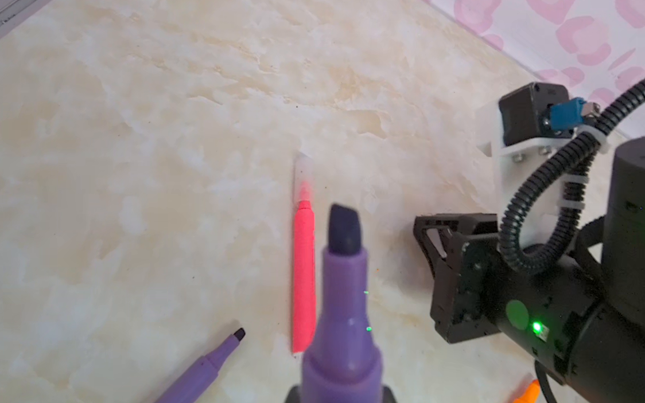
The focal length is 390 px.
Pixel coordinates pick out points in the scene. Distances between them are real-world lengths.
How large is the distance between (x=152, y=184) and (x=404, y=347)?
0.210m

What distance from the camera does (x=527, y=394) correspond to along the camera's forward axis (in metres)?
0.295

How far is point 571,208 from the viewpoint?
203 millimetres

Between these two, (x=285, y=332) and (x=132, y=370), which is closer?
(x=132, y=370)

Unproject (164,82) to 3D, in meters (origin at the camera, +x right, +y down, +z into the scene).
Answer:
(-0.123, -0.088, 0.306)

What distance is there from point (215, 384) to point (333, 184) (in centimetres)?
16.1

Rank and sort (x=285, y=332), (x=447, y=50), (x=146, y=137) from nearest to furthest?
(x=285, y=332) < (x=146, y=137) < (x=447, y=50)

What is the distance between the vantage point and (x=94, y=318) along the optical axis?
0.752ft

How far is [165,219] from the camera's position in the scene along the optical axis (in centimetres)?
26.4

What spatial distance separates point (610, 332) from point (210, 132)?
27.5 cm

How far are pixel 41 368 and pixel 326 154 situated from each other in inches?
8.95

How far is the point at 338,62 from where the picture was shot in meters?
0.381

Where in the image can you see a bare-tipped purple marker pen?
(342,321)

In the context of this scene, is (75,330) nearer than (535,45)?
Yes

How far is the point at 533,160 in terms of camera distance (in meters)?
0.224

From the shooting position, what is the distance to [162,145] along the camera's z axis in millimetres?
284

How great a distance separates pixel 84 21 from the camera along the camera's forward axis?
0.304 metres

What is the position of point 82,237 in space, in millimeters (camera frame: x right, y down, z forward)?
(-146, 20, 243)
